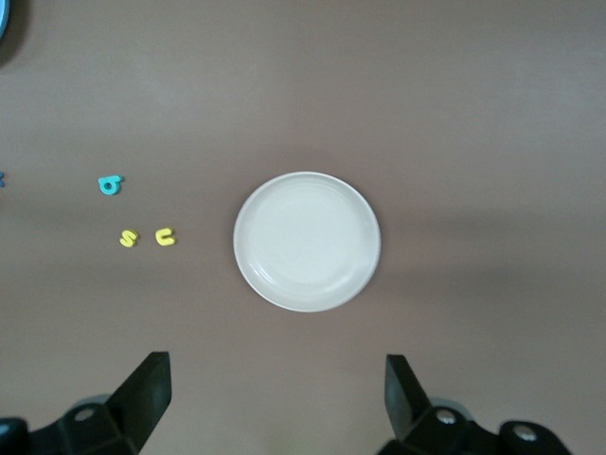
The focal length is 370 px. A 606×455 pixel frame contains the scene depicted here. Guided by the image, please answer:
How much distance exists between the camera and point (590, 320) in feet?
1.73

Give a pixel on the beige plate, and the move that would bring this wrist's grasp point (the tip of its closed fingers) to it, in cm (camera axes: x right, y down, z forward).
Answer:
(307, 242), offset (1.3, -4.1, 35.6)

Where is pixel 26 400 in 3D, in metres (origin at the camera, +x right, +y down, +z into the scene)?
(-0.470, 0.290, 0.614)

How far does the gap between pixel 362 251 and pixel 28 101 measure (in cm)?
50.5

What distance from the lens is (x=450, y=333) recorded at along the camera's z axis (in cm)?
54.4

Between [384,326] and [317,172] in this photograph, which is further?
[384,326]

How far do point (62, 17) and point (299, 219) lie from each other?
0.41 meters

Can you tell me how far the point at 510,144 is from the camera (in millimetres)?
479

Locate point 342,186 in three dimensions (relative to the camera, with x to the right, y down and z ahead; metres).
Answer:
(0.049, -0.056, 0.486)

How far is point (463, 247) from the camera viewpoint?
514 mm

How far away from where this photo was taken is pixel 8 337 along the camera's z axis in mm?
587

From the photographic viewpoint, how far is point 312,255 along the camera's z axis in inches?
20.61

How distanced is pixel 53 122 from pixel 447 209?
1.835 feet

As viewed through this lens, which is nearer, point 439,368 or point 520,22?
point 520,22

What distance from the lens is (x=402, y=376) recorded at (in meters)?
0.13

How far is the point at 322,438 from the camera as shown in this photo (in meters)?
0.60

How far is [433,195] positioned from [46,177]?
0.55 meters

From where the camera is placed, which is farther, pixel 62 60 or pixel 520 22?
pixel 62 60
